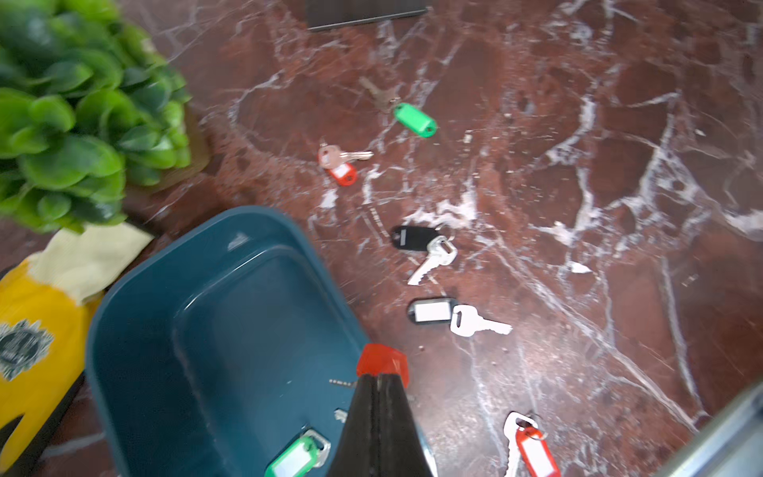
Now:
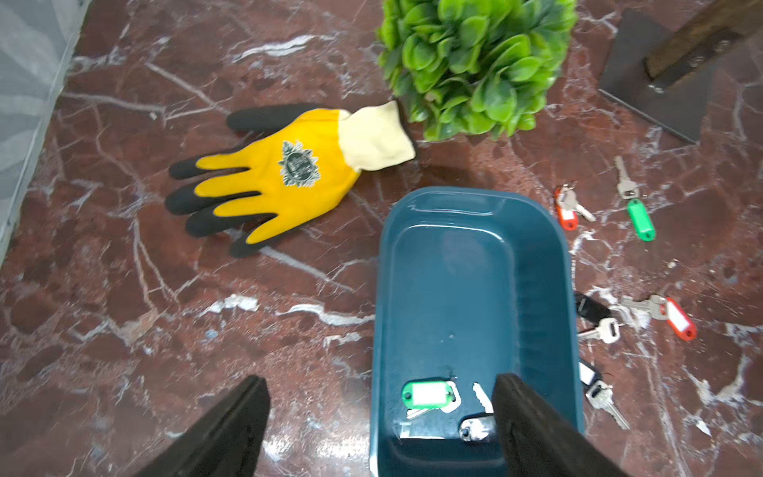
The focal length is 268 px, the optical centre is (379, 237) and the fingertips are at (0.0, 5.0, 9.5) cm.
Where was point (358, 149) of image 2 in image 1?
[79, 277]
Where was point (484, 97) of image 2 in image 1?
[64, 165]
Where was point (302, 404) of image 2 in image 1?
out of view
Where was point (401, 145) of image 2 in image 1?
[129, 236]
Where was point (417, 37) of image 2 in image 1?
out of view
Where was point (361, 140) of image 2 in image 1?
[78, 264]
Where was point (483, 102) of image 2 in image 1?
[69, 171]
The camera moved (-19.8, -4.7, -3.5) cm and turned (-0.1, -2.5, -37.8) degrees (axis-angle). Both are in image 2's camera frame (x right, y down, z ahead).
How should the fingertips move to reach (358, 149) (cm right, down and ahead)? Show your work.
Same point in image 1: (79, 277)
Lens distortion: small
With the camera's turn undone = (79, 277) rotated by (0.1, 2.5, 37.8) degrees = (140, 95)
Parallax in x = 140 - 358 = -218 px
Pixels from centre = 140 - 379 = -239 px
Depth = (focal length × move right - pixels from centre × move ahead) / parallax = (268 × (-19.8) - (-239) × (-3.5)) / (-218) = (-5306.4 - 836.5) / (-218) = -6142.9 / (-218) = 28.2 cm
Right of the camera ≈ -2.3 cm
Down from the camera ≈ -8.7 cm
From the fingertips = (right, down, depth) - fingertips = (-2.3, -8.7, 28.2) - (0.0, 5.0, 9.5) = (-2.3, -13.7, 18.7) cm
Is that point where the fingertips would close? no
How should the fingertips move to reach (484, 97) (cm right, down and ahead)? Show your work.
Same point in image 1: (64, 165)
Lens distortion: small
With the camera's turn undone = (64, 165) rotated by (0.1, 2.5, 37.8) degrees = (193, 0)
Parallax in x = 193 - 484 = -291 px
Pixels from centre = 193 - 379 = -186 px
Depth = (focal length × move right - pixels from centre × move ahead) / parallax = (268 × (-19.8) - (-186) × (-3.5)) / (-291) = (-5306.4 - 651) / (-291) = -5957.4 / (-291) = 20.5 cm
Right of the camera ≈ 8.0 cm
Down from the camera ≈ -10.0 cm
From the fingertips = (right, down, depth) - fingertips = (8.0, -10.0, 20.5) - (0.0, 5.0, 9.5) = (8.0, -15.0, 11.0) cm
Is that point where the fingertips would close? no
